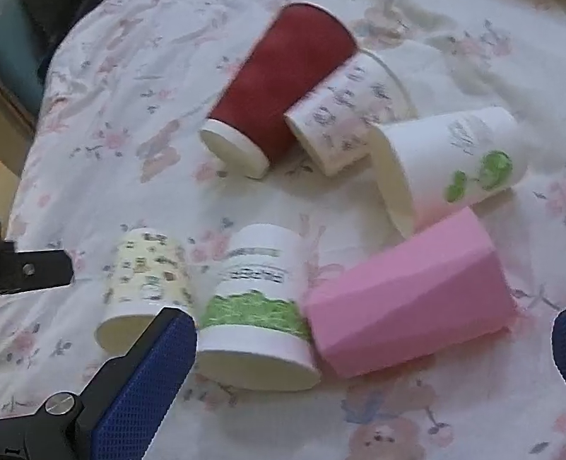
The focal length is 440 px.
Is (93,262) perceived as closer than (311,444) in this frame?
No

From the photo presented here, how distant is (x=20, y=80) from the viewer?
1.780 feet

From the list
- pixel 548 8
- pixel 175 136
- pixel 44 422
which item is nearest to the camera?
pixel 44 422

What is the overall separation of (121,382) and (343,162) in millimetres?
225

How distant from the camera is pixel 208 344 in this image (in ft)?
0.690

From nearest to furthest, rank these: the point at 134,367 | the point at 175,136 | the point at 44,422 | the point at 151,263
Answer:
1. the point at 44,422
2. the point at 134,367
3. the point at 151,263
4. the point at 175,136

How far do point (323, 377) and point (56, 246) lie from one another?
0.291 metres

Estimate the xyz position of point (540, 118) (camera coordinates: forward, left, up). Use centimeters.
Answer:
(25.3, -17.5, 7.5)

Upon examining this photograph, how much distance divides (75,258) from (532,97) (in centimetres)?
40.8

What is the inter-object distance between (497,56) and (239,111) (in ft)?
0.668

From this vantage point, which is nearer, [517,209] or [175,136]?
[517,209]

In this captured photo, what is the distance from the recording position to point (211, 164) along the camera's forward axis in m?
0.366

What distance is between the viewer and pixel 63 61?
0.571m

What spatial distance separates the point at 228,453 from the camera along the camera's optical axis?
240mm

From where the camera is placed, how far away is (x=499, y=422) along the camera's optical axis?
0.185 m

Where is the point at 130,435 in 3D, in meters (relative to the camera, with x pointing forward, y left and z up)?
(0.084, 0.035, -0.045)

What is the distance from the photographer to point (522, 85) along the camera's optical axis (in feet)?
0.886

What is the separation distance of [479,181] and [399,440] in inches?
5.85

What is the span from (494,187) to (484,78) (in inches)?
4.43

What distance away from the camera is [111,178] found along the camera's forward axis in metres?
0.410

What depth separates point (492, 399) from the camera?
0.634 feet

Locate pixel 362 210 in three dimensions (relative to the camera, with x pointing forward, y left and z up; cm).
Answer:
(28.8, -5.3, 1.3)

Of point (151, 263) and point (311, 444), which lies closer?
point (311, 444)
